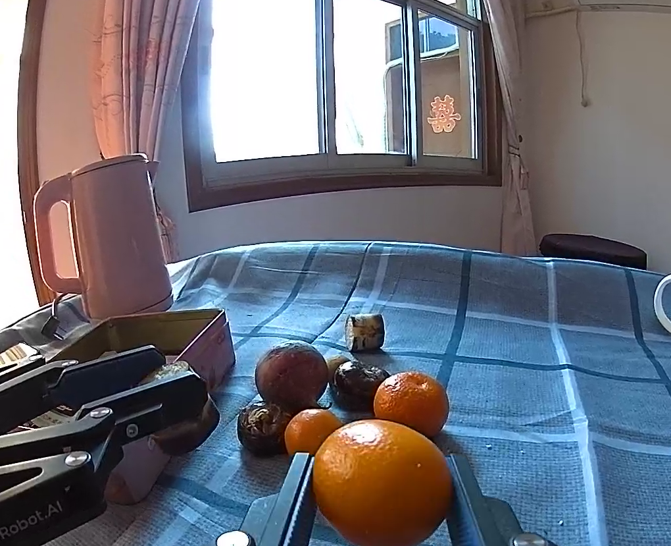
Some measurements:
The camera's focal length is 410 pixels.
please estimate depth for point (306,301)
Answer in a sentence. Point (306,301) sits about 49 centimeters away.
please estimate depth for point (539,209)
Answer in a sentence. Point (539,209) sits about 238 centimeters away.
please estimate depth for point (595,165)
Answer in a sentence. Point (595,165) sits about 204 centimeters away.
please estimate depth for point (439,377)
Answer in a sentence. Point (439,377) sits about 31 centimeters away.
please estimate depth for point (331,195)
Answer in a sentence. Point (331,195) sits about 160 centimeters away.
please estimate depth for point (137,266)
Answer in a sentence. Point (137,266) sits about 51 centimeters away.
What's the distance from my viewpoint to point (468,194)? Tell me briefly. 214 centimeters.
